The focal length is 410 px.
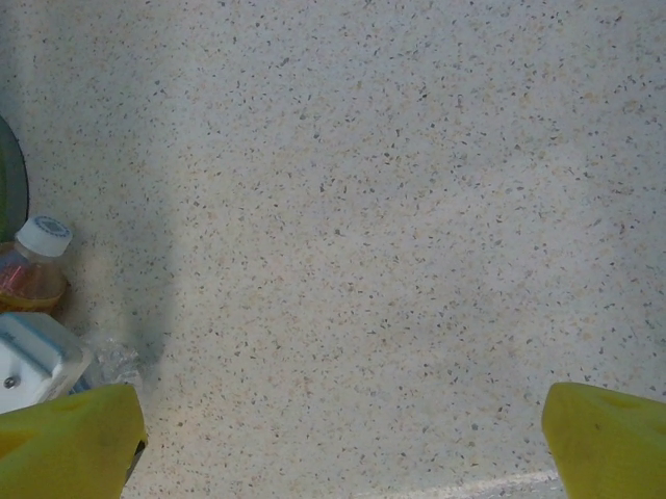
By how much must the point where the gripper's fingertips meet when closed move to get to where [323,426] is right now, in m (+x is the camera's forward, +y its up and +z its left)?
(0.169, -0.077, 0.009)

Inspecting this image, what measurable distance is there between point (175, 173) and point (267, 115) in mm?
84

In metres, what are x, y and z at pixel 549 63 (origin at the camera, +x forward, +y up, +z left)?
(0.236, 0.111, -0.126)

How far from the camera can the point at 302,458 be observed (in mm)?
265

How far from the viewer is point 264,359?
0.909 ft

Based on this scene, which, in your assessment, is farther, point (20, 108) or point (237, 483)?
point (20, 108)

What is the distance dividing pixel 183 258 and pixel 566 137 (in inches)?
10.38

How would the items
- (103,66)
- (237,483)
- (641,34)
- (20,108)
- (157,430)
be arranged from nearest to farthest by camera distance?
(641,34), (237,483), (157,430), (103,66), (20,108)

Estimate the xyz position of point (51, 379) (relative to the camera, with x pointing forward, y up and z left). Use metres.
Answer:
(0.192, -0.060, 0.135)

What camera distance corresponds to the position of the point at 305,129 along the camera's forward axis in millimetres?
279

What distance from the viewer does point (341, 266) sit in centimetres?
26.5

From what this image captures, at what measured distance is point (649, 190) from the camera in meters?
0.217

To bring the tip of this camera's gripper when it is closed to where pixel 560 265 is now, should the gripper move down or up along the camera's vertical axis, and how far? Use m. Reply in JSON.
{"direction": "up", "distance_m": 0.028}

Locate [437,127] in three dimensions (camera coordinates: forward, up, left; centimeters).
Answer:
(25.3, 7.9, -6.4)

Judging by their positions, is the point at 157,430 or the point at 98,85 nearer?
the point at 157,430

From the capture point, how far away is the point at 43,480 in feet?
0.212

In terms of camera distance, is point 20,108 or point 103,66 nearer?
point 103,66

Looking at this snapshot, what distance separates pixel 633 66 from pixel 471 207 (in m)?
0.114

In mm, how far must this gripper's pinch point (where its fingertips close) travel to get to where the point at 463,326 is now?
166

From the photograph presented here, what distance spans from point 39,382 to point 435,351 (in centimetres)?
20.7

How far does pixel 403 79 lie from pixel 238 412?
0.815ft

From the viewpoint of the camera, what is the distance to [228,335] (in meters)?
0.286

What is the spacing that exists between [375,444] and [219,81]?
0.275 m

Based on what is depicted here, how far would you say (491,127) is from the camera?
0.243 metres

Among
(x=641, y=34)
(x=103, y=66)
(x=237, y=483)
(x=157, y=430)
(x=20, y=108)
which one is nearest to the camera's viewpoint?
(x=641, y=34)

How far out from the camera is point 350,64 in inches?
10.70

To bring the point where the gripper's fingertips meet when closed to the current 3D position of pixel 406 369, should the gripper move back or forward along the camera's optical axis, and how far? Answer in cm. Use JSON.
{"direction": "forward", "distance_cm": 15.6}
